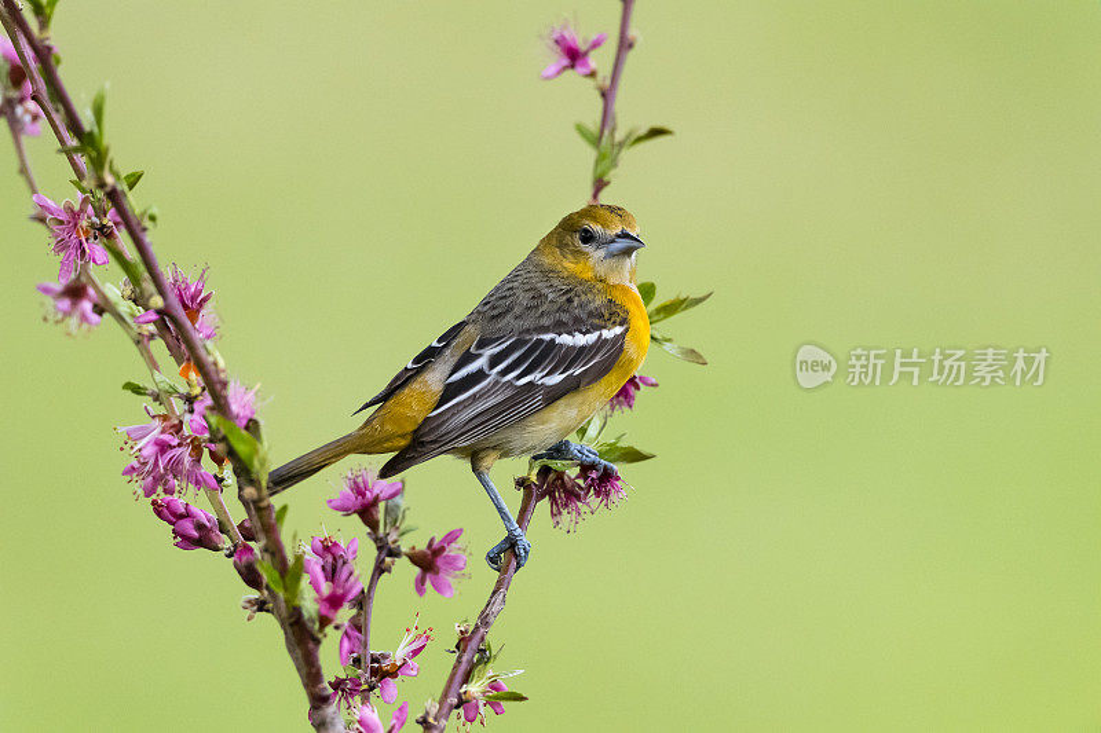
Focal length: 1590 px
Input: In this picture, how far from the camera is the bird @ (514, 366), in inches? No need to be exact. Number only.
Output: 25
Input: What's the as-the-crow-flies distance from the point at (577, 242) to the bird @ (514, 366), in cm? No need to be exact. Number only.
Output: 8
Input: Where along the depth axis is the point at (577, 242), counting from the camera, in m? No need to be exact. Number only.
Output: 0.67
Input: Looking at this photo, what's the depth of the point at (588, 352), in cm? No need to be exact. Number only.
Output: 63
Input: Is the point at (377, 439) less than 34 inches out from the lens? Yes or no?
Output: yes
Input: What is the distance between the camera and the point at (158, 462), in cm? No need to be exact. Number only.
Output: 41
